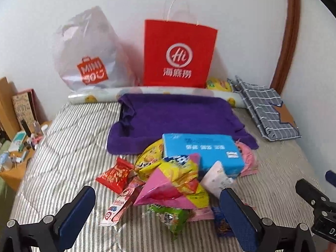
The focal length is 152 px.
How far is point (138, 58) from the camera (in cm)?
53.2
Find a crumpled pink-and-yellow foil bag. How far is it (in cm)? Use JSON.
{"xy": [169, 187], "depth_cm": 18.2}
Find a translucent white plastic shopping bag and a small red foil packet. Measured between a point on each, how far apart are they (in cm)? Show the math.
Translucent white plastic shopping bag: at (90, 55), depth: about 36.5 cm
Small red foil packet: at (115, 176), depth: about 25.6 cm
Offset in the image plane: about 34.8 cm
Depth offset = 36.5 - 25.6 = 10.9 cm
Straight-line distance = sqrt(offset in the image plane^2 + depth offset^2) = sqrt(34.8^2 + 10.9^2) = 36.5 cm
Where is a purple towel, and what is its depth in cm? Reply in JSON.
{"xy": [179, 115], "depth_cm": 43.9}
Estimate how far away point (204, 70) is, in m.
0.465
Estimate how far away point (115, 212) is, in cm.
19.4
